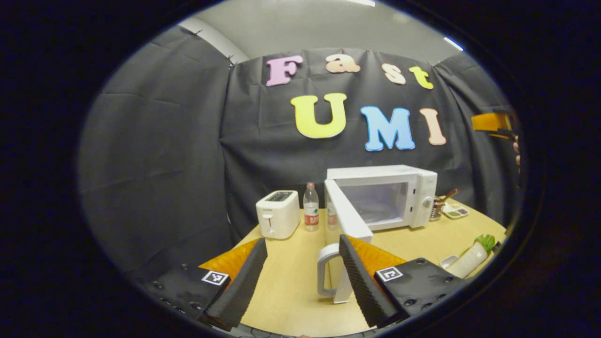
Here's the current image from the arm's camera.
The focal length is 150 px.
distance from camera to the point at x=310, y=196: 63.8 centimetres
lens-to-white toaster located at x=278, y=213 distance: 53.8 centimetres
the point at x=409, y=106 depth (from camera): 77.7 centimetres
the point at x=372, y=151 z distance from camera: 84.7 centimetres
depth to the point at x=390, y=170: 57.5 centimetres
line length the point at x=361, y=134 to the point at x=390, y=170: 37.1 centimetres
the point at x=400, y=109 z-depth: 78.7 centimetres
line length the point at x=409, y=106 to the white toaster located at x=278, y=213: 115.2 centimetres
